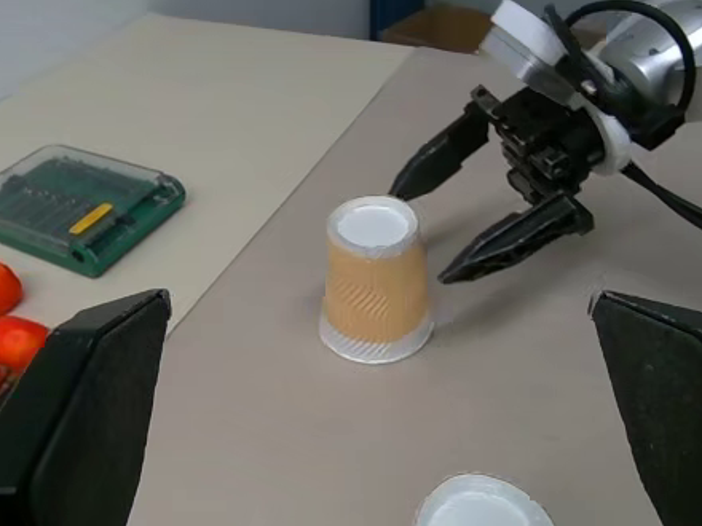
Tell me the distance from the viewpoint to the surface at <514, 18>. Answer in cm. Its depth is about 30.8cm.
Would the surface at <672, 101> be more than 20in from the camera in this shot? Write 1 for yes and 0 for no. 0
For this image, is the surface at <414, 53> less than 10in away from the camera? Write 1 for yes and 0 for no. 0
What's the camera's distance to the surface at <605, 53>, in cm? It's roughly 34.4cm from the lens.
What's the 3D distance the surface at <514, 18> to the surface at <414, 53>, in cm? Somewhere around 46.2cm.
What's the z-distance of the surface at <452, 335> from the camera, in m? About 0.392m from the camera.
